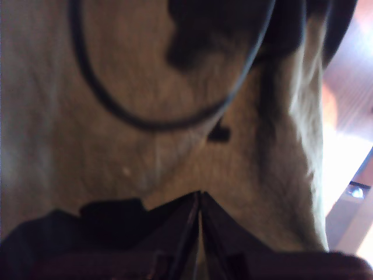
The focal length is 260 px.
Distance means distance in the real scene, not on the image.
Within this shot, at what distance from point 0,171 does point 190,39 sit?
9.1 cm

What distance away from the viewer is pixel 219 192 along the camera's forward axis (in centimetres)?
14.3

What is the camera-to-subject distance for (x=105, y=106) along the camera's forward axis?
0.357 ft

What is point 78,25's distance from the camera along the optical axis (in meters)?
0.096

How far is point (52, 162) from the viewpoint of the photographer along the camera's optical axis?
0.102 m

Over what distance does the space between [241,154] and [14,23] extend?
114 millimetres

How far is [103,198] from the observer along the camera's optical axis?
115 mm

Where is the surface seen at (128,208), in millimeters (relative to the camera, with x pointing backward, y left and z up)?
(-119, 29, -29)

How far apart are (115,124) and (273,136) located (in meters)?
0.086

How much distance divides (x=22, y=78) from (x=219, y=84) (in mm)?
81

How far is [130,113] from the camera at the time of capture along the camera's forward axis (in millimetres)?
114

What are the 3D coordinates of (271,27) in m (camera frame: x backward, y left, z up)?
(-0.139, -0.041, 0.062)

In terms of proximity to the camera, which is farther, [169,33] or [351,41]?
[351,41]

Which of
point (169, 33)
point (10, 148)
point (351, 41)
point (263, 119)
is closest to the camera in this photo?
point (10, 148)

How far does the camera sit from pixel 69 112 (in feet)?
0.335

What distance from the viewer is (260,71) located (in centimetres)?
14.3
